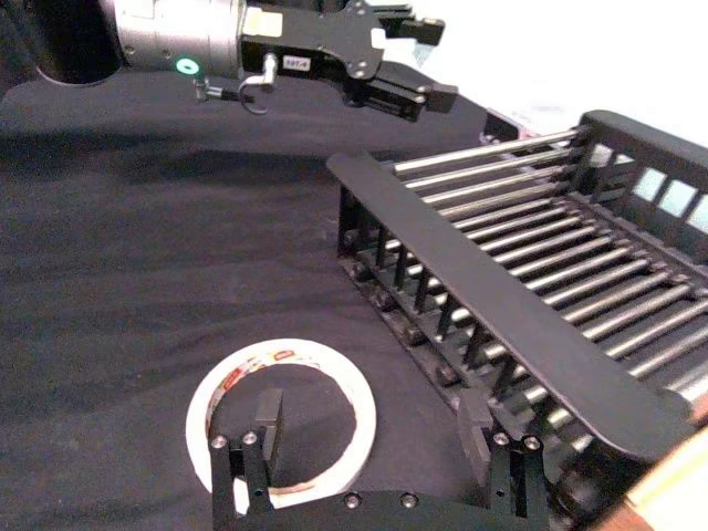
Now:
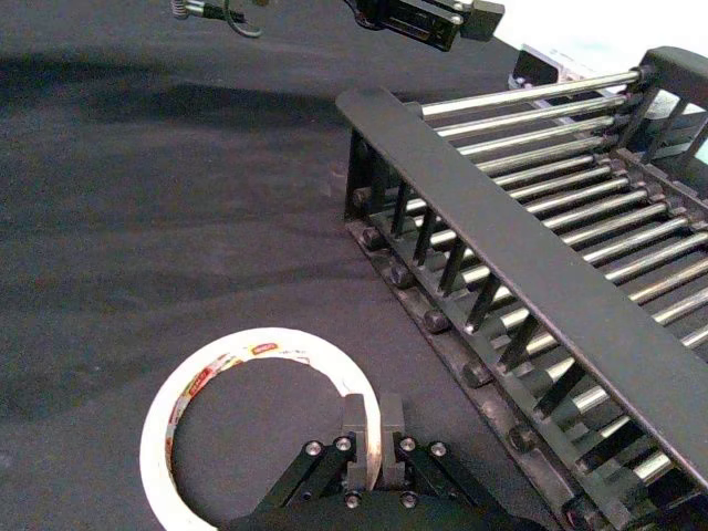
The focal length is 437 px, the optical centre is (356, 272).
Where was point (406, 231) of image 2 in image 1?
[388, 265]
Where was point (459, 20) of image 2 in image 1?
[422, 99]
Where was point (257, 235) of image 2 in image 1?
[265, 271]
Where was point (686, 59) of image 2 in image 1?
[614, 119]
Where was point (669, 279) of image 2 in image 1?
[612, 298]
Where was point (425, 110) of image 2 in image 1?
[403, 166]
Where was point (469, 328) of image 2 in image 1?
[438, 337]
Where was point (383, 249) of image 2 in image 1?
[370, 280]
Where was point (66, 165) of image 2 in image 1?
[105, 219]
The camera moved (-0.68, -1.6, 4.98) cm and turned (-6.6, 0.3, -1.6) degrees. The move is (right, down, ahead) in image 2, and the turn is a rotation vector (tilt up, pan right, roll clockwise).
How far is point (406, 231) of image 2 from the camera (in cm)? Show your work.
In image 1: (388, 265)
Lens distortion: small
With the camera's turn undone = (388, 265) rotated by (6.6, -0.3, 1.6) degrees = (387, 215)
Disparity in x = 387 − 406 = -19 px
Pixels from centre = 387 − 356 = 31 px
Depth = (focal length × move right − pixels from centre × move ahead) / disparity = (437 × (-0.68) − 31 × 4.98) / (-19) = (-297.16 − 154.38) / (-19) = -451.54 / (-19) = 23.8 cm
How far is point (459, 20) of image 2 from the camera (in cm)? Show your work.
In image 1: (422, 99)
Lens distortion: small
With the camera's turn undone = (422, 99) rotated by (6.6, -0.3, 1.6) degrees = (429, 40)
Disparity in x = 429 − 459 = -30 px
Pixels from centre = 429 − 356 = 73 px
Depth = (focal length × move right − pixels from centre × move ahead) / disparity = (437 × (-0.68) − 73 × 4.98) / (-30) = (-297.16 − 363.54) / (-30) = -660.7 / (-30) = 22.0 cm
